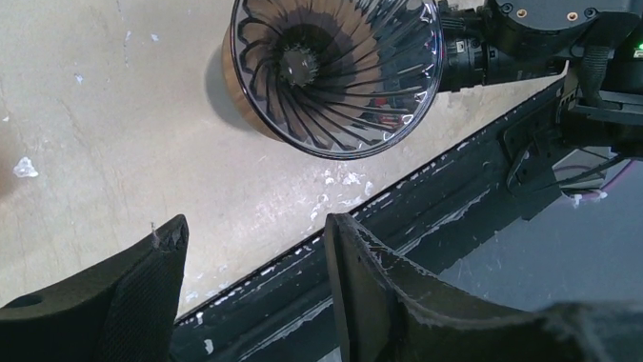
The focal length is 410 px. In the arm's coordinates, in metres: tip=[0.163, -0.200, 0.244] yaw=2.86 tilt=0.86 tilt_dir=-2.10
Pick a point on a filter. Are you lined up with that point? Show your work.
Filter: at (334, 35)
Spot straight below the gripper: (204, 178)
Gap right in the image: about 0.055 m
Gap up in the image: about 0.090 m
Image right, in the arm's axes = (cos(yaw), sin(yaw)) = (cos(2.86), sin(2.86)) = (-0.961, 0.278)
Image up, in the arm's axes = (-sin(yaw), cos(yaw)) = (-0.278, -0.961)
Move = gap right * image right + gap up * image up = 0.055 * (-0.961, 0.278) + 0.090 * (-0.278, -0.961) = (-0.078, -0.071) m
Target = tip + move = (0.163, -0.200) + (-0.078, -0.071) = (0.085, -0.271) m
Length of the move = sqrt((-0.078)^2 + (-0.071)^2) = 0.105 m
Lined up (within 0.02 m)? 0.105 >= 0.02, so no
